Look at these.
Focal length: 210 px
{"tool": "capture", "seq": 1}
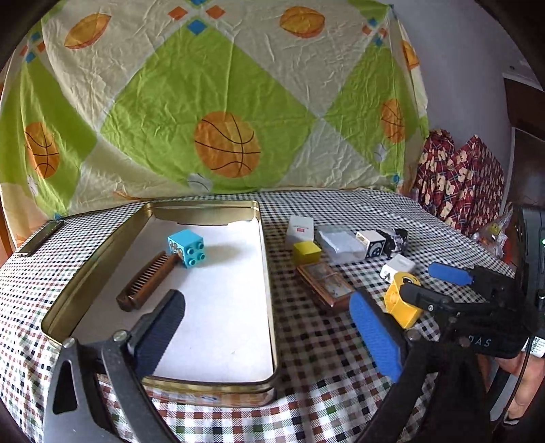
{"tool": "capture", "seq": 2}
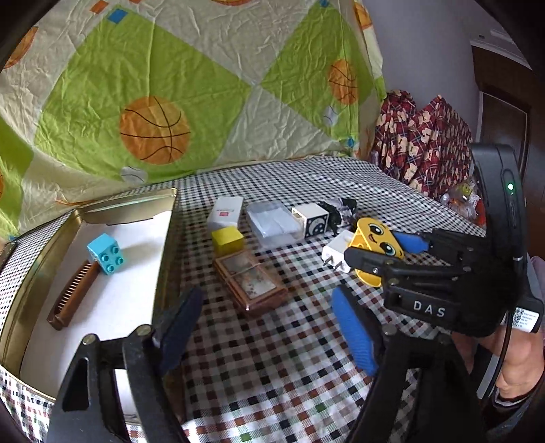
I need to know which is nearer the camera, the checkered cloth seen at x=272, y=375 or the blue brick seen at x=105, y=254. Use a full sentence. Of the checkered cloth seen at x=272, y=375 and the blue brick seen at x=105, y=254, the lower depth value goes to the checkered cloth.
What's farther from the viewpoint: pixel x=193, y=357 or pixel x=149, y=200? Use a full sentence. Ranking pixel x=193, y=357 and pixel x=149, y=200 by depth, the farther comes out as pixel x=149, y=200.
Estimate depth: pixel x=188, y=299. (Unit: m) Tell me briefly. Pixel x=188, y=299 has a depth from the camera of 0.091 m.
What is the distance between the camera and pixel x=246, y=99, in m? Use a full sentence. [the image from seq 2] Judging by eye, pixel x=246, y=99 is 0.411 m from the camera.
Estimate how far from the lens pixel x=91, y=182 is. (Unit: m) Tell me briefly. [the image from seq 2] The range from the camera to pixel x=91, y=182 is 0.342 m.
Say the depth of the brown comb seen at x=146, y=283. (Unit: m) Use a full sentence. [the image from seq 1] The camera is separated from the brown comb seen at x=146, y=283 by 0.190 m.
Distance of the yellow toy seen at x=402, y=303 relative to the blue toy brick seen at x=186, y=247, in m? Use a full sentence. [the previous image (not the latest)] The real-world distance between the blue toy brick seen at x=186, y=247 and the yellow toy seen at x=402, y=303 is approximately 0.247 m.
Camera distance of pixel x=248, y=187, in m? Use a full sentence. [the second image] The estimated depth of pixel x=248, y=187 from the camera is 0.406 m.
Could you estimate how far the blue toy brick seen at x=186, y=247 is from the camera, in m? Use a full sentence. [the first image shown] The distance between the lens and the blue toy brick seen at x=186, y=247 is 0.234 m.
